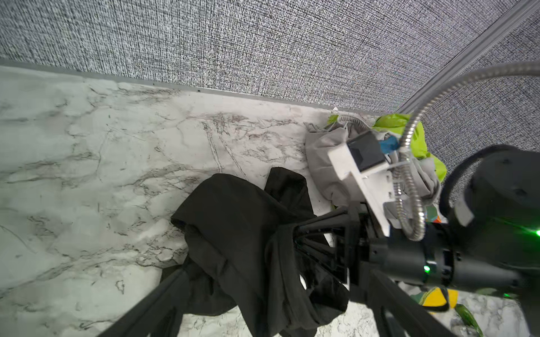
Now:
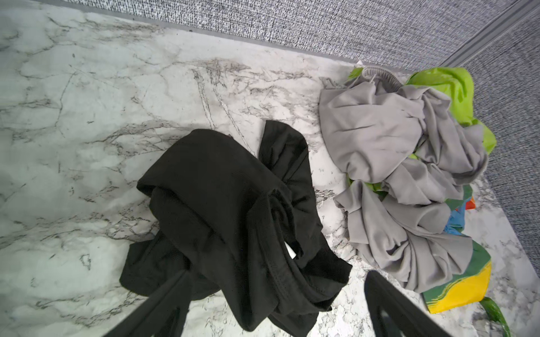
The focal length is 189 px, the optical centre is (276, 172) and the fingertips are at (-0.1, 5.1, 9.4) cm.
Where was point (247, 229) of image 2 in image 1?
[264, 258]
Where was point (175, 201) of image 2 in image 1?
[198, 235]
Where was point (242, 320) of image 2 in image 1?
[256, 334]
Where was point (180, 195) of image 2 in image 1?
[202, 231]
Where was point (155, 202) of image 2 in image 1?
[187, 236]
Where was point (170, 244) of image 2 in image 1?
[197, 269]
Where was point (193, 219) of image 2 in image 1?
[212, 250]
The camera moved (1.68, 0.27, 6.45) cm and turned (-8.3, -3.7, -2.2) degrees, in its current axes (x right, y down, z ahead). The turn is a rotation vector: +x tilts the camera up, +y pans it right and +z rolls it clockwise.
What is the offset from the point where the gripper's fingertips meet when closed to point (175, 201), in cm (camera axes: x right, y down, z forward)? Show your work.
In image 1: (198, 235)
Lens distortion: small
With the camera's turn undone = (198, 235) rotated by (8.3, 3.7, 2.2) degrees = (213, 202)
Shift in x = 213 - 175 = 38 px
Pixels from centre = 213 - 276 = -63 px
Depth = (focal length * move right - pixels from centre * move ahead) / shift = (189 * 1.68 - (-63) * 6.45) / 38 = (317.52 - (-406.35)) / 38 = 723.87 / 38 = 19.0 cm
Right of the camera ≈ -10.2 cm
Down from the camera ≈ 2.8 cm
From the fingertips = (right, down, depth) - fingertips = (-10.2, 2.8, 19.0) - (-0.1, 5.1, 9.4) = (-10.1, -2.3, 9.6) cm
Between the fingers? no
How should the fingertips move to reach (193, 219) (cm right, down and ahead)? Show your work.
In image 1: (212, 250)
Lens distortion: small
With the camera's turn undone = (212, 250) rotated by (8.3, 3.7, 2.2) degrees = (226, 216)
Shift in x = 226 - 193 = 33 px
Pixels from centre = 226 - 276 = -50 px
Depth = (focal length * move right - pixels from centre * move ahead) / shift = (189 * 1.68 - (-50) * 6.45) / 33 = (317.52 - (-322.5)) / 33 = 640.02 / 33 = 19.4 cm
Right of the camera ≈ -8.6 cm
Down from the camera ≈ 4.6 cm
From the fingertips = (right, down, depth) - fingertips = (-8.6, 4.6, 19.4) - (-0.1, 5.1, 9.4) = (-8.5, -0.5, 10.0) cm
Between the fingers? no
